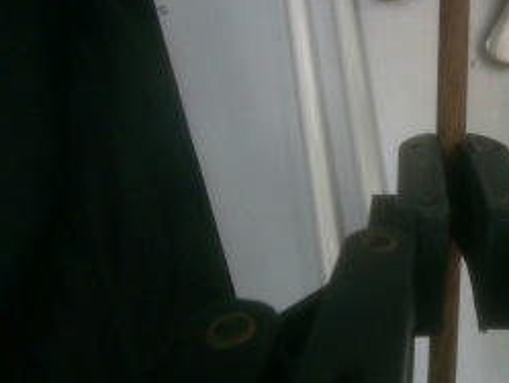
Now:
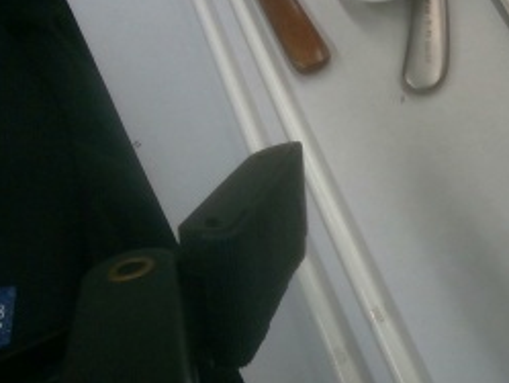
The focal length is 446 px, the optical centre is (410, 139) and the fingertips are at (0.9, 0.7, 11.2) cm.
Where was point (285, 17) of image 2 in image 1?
out of view
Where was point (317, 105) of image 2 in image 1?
[383, 37]
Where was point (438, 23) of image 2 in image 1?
out of view
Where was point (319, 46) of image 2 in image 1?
out of view
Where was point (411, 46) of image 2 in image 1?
[505, 9]
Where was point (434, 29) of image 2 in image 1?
out of view
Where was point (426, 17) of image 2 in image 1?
out of view
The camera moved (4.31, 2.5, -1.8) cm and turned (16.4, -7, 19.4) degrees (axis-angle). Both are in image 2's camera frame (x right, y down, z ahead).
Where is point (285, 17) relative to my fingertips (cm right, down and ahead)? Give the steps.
Match in image 1: out of view, so can't triangulate
Depth: about 18.2 cm
Right of the camera = (x - centre x) * depth / focal length = (285 - 410) * 18.2 / 446 = -5.1 cm
Down from the camera = (y - centre y) * depth / focal length = (17 - 139) * 18.2 / 446 = -5.0 cm
Offset = (right, down, depth) - fingertips = (-5.1, -5.0, 18.2) - (0.9, 0.7, 11.2) = (-6.0, -5.7, 7.0) cm
Between the fingers? no
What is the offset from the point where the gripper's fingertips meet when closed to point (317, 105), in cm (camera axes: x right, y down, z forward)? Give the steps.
Match in image 1: (383, 37)
Lens distortion: small
With the camera's turn undone = (383, 37) rotated by (-16.4, 7, -19.4) degrees = (427, 170)
Disparity in x = 427 - 317 = 110 px
Pixels from centre = 427 - 410 = 17 px
Depth = (focal length * move right - pixels from centre * move ahead) / disparity = (446 * 4.31 - 17 * (-1.8)) / 110 = (1922.26 - (-30.6)) / 110 = 1952.86 / 110 = 17.8 cm
Right of the camera = (x - centre x) * depth / focal length = (317 - 410) * 17.8 / 446 = -3.7 cm
Down from the camera = (y - centre y) * depth / focal length = (105 - 139) * 17.8 / 446 = -1.4 cm
Offset = (right, down, depth) - fingertips = (-3.7, -1.4, 17.8) - (0.9, 0.7, 11.2) = (-4.6, -2.1, 6.6) cm
Between the fingers? no
